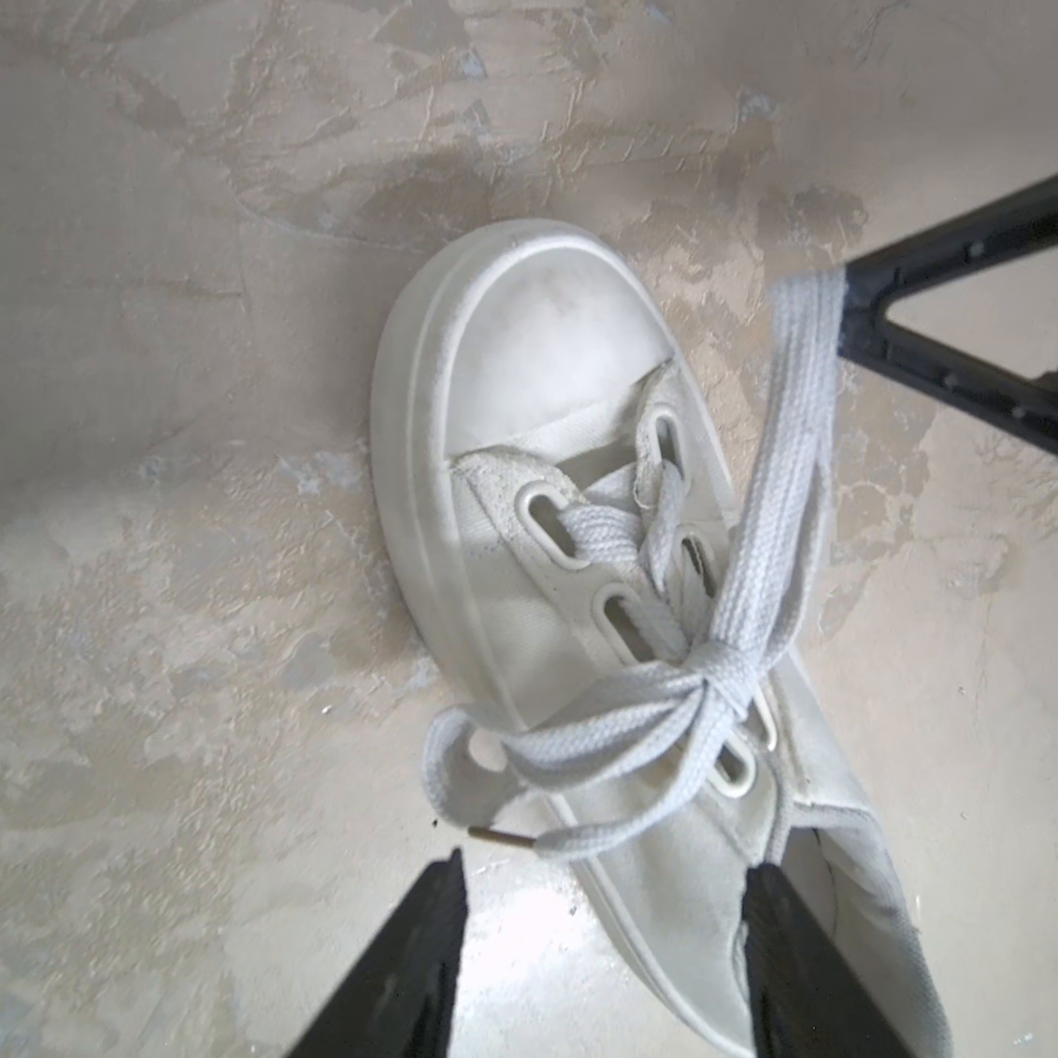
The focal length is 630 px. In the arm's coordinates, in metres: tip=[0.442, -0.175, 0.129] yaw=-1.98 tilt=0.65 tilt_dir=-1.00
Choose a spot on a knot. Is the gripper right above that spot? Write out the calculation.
Knot: at (717, 660)
Where the gripper would land: (458, 737)
Gap right in the picture ≈ 0.041 m
Gap up in the picture ≈ 0.028 m
Picture right, in the arm's axes = (cos(yaw), sin(yaw)) = (cos(-1.98), sin(-1.98)) = (-0.398, -0.917)
Picture up, in the arm's axes = (-sin(yaw), cos(yaw)) = (0.917, -0.398)
Move = gap right × picture right + gap up × picture up = 0.041 × (-0.398, -0.917) + 0.028 × (0.917, -0.398) = (0.009, -0.049) m
Target = tip + move = (0.442, -0.175) + (0.009, -0.049) = (0.451, -0.224) m
Distance to move = √(0.009² + (-0.049)²) = 0.050 m
Lined up (within 0.02 m)? 0.050 ≥ 0.02, so no
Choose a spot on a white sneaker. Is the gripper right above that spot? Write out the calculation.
White sneaker: at (611, 633)
Where the gripper would land: (458, 737)
Gap right in the picture ≈ 0.026 m
Gap up in the picture ≈ 0.033 m
Picture right, in the arm's axes = (cos(yaw), sin(yaw)) = (cos(-1.98), sin(-1.98)) = (-0.398, -0.917)
Picture up, in the arm's axes = (-sin(yaw), cos(yaw)) = (0.917, -0.398)
Move = gap right × picture right + gap up × picture up = 0.026 × (-0.398, -0.917) + 0.033 × (0.917, -0.398) = (0.020, -0.037) m
Target = tip + move = (0.442, -0.175) + (0.020, -0.037) = (0.462, -0.212) m
Distance to move = √(0.020² + (-0.037)²) = 0.042 m
Lined up (within 0.02 m)? 0.042 ≥ 0.02, so no
